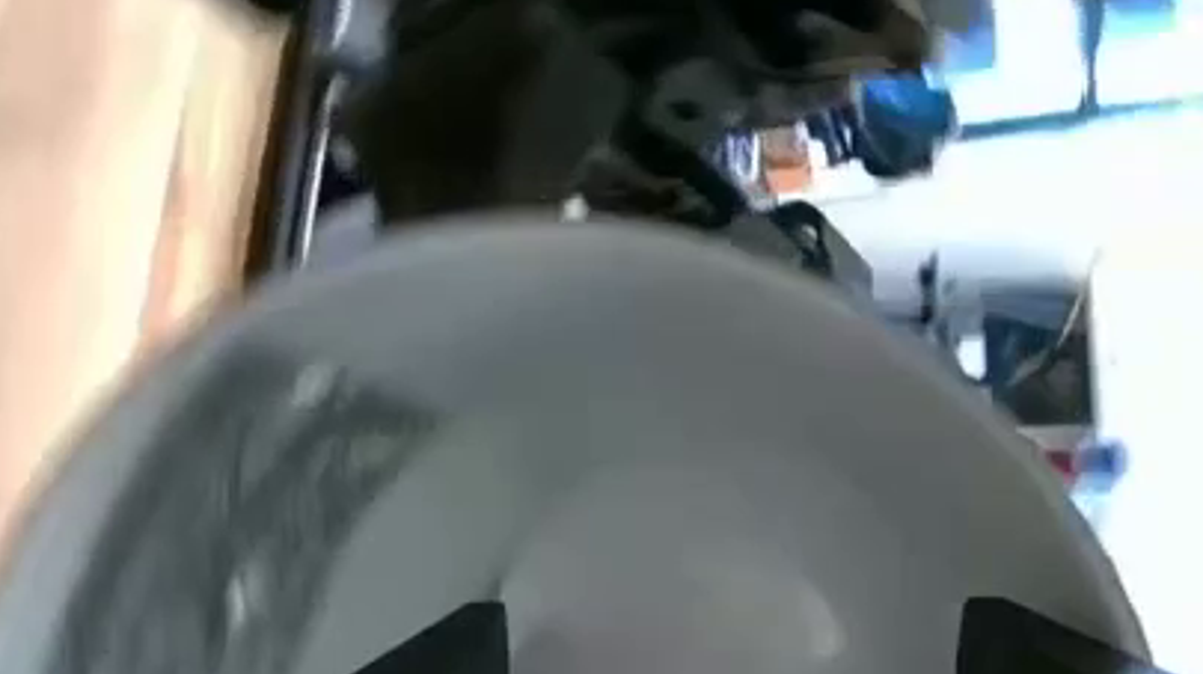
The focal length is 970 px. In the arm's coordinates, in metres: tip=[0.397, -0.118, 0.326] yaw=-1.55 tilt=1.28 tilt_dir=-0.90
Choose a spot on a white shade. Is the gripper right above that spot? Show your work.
White shade: pixel (221, 532)
Where the gripper would land: (335, 651)
Gap right in the image: about -0.018 m
Gap up in the image: about 0.013 m
Image right, in the arm's axes = (cos(yaw), sin(yaw)) = (cos(-1.55), sin(-1.55)) = (0.021, -1.000)
Image up, in the arm's axes = (-sin(yaw), cos(yaw)) = (1.000, 0.021)
Move = gap right * image right + gap up * image up = -0.018 * (0.021, -1.000) + 0.013 * (1.000, 0.021) = (0.013, 0.018) m
Goal = tip + move = (0.397, -0.118) + (0.013, 0.018) = (0.410, -0.100) m
Length of the move = sqrt(0.013^2 + 0.018^2) = 0.022 m
Lined up (within 0.02 m)? 0.022 >= 0.02, so no
